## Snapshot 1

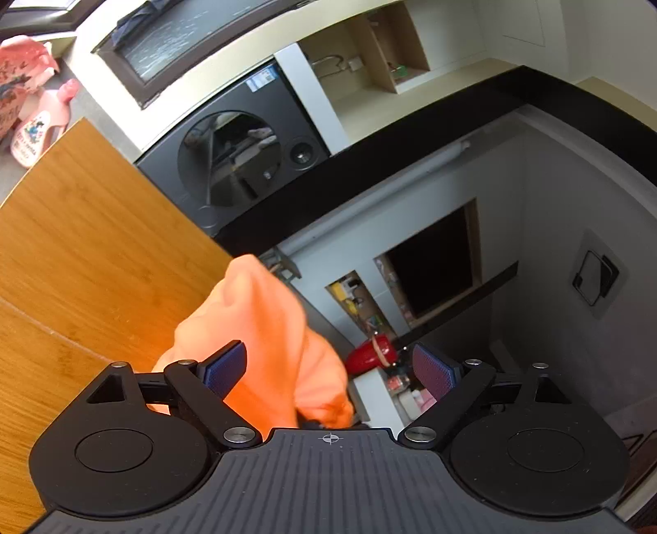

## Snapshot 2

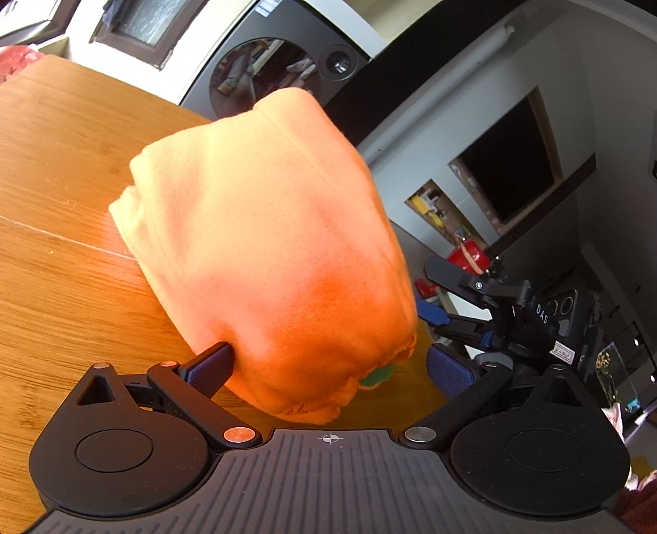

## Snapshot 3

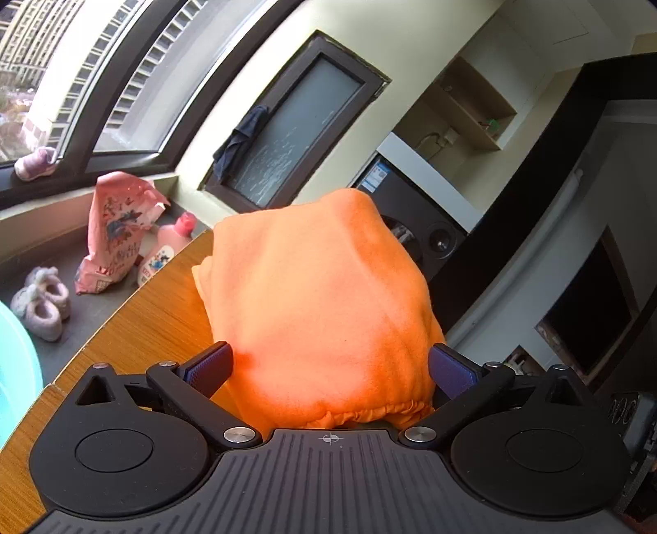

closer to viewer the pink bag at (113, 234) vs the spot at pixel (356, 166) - The pink bag at (113, 234)
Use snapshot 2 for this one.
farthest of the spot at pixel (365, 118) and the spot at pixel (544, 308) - The spot at pixel (365, 118)
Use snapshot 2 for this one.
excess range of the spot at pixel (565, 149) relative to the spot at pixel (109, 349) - 2.56 metres
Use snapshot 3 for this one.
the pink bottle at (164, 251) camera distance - 0.86 metres
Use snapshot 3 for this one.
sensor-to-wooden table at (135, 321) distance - 0.16 metres
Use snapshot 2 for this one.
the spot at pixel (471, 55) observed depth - 1.54 metres
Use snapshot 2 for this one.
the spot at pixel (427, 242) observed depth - 3.45 metres
